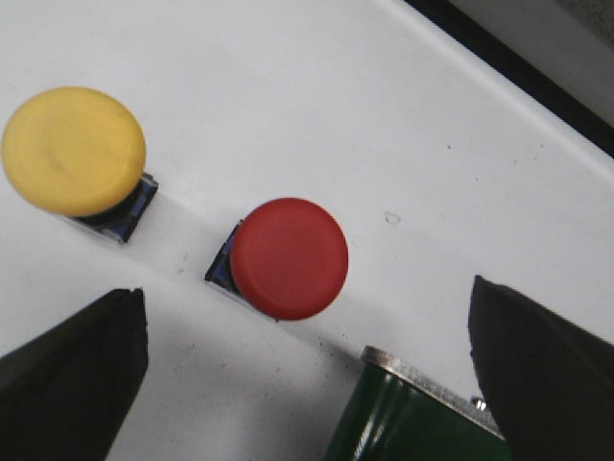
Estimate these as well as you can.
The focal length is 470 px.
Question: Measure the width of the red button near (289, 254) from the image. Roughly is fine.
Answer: 38 mm wide.

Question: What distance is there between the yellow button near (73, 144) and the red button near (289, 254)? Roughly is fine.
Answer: Looks like 71 mm.

